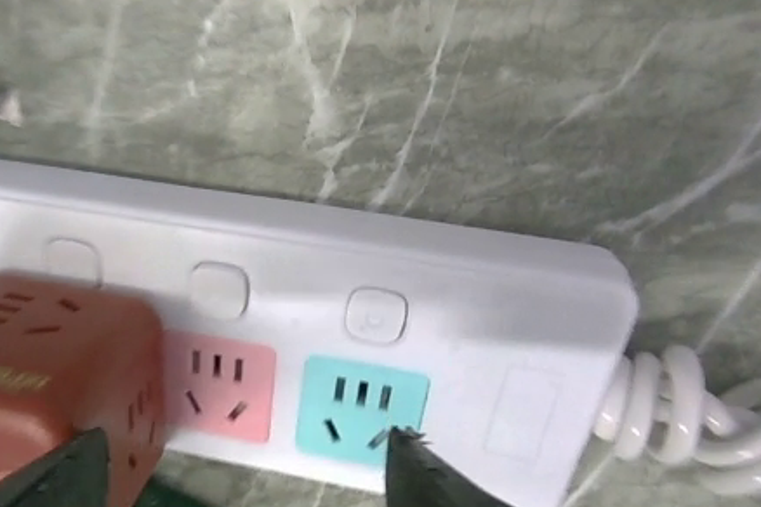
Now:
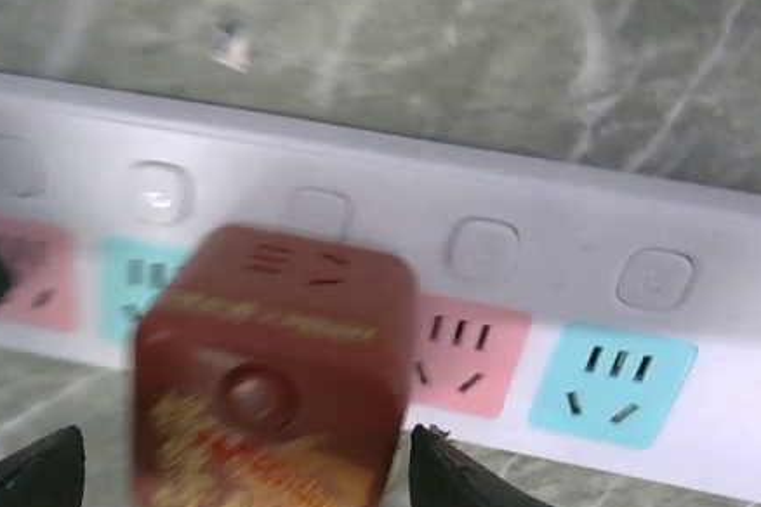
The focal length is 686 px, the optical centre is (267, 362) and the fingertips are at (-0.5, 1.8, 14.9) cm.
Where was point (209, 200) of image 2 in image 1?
out of view
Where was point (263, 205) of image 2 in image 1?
[26, 254]
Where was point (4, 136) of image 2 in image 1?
out of view
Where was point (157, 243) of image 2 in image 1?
out of view
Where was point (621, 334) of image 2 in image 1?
[358, 365]
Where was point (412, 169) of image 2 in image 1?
[143, 219]
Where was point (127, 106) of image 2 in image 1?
out of view
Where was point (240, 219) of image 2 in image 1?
[10, 266]
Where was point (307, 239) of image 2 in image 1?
[61, 285]
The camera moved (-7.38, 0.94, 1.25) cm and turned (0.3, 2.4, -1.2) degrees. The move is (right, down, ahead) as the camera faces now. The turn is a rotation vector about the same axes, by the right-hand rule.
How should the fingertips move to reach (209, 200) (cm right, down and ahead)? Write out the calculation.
Same point in image 1: out of view, so can't triangulate
Depth ≈ 17.7 cm
Right of the camera = (x − centre x) × depth / focal length = (209 − 267) × 17.7 / 686 = -1.5 cm
Down from the camera = (y − centre y) × depth / focal length = (200 − 362) × 17.7 / 686 = -4.2 cm
From the fingertips = (right, down, depth) − fingertips = (-1.5, -4.2, 17.7) − (-0.5, 1.8, 14.9) = (-1.0, -6.0, 2.8) cm
Is that point where the fingertips would close? no
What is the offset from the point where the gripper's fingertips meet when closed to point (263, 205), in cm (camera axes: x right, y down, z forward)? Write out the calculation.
Same point in image 1: (26, 254)
Lens distortion: small
Corrected for the turn = (26, 254) rotated by (-0.3, -2.4, 1.2) degrees = (-4, 251)
Shift in x = -4 − 263 = -267 px
Pixels from centre = -4 − 267 = -271 px
Depth = (focal length × move right − pixels from centre × move ahead) / shift = (686 × (-7.38) − (-271) × 1.25) / (-267) = (-5062.68 − (-338.75)) / (-267) = -4723.93 / (-267) = 17.7 cm
Right of the camera = (x − centre x) × depth / focal length = (263 − 267) × 17.7 / 686 = -0.1 cm
Down from the camera = (y − centre y) × depth / focal length = (205 − 362) × 17.7 / 686 = -4.1 cm
From the fingertips = (right, down, depth) − fingertips = (-0.1, -4.1, 17.7) − (-0.5, 1.8, 14.9) = (0.4, -5.9, 2.8) cm
Is that point where the fingertips would close? no
